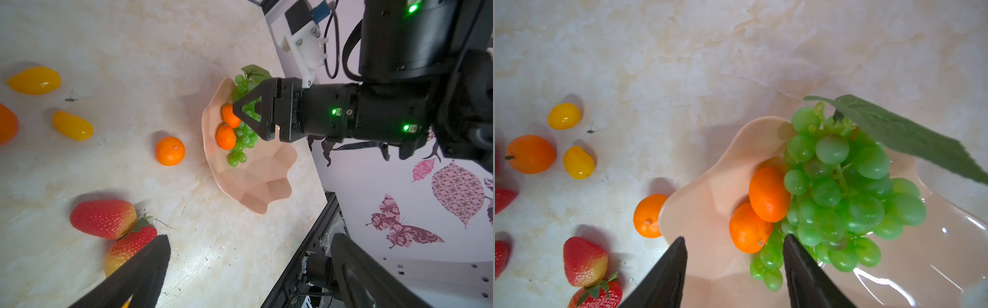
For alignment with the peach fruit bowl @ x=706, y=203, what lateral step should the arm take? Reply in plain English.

The lateral move that lines the hand up with the peach fruit bowl @ x=706, y=203 is 2.8 cm left.

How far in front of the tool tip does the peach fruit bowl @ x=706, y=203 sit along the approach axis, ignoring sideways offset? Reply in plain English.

Only counting the approach direction, the peach fruit bowl @ x=706, y=203 is forward of the fingertip plane by 6.0 cm.

